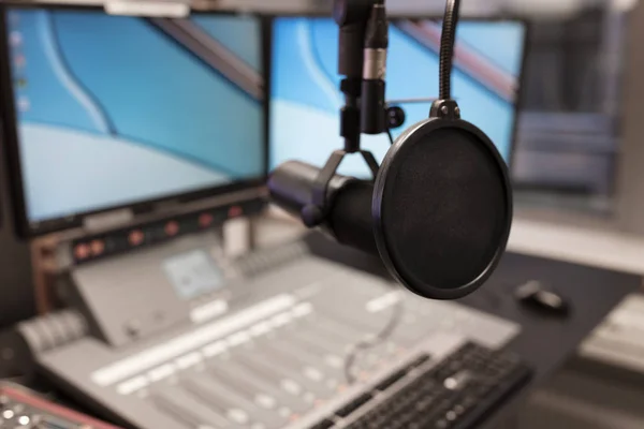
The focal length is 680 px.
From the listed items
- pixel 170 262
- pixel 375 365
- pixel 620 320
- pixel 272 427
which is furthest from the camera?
pixel 620 320

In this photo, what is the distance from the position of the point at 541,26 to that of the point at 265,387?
5.48 feet

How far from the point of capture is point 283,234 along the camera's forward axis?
1899mm

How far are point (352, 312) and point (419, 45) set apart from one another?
531mm

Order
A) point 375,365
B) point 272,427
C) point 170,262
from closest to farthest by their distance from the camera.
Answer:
point 272,427 → point 375,365 → point 170,262

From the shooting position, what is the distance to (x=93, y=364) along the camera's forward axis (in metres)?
1.05

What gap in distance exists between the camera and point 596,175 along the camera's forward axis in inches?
80.9

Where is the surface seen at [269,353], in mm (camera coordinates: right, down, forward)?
(-83, 223, 1088)

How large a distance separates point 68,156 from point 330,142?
0.48 metres

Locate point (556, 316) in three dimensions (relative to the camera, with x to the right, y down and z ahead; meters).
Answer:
(0.44, 0.19, 1.27)

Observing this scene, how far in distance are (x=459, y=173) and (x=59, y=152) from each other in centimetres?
70

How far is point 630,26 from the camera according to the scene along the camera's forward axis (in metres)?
1.75

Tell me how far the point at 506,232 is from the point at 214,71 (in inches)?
30.5

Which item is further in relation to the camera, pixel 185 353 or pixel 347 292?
pixel 347 292

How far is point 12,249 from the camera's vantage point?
4.19 ft

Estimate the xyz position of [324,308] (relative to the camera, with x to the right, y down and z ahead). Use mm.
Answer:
(5, 175, 1266)

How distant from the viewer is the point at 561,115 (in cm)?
225

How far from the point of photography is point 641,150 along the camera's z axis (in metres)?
1.79

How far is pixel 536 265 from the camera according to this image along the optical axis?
5.11ft

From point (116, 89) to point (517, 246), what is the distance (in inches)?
41.1

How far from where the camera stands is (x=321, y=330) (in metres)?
1.17

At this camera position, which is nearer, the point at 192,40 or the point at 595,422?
the point at 192,40
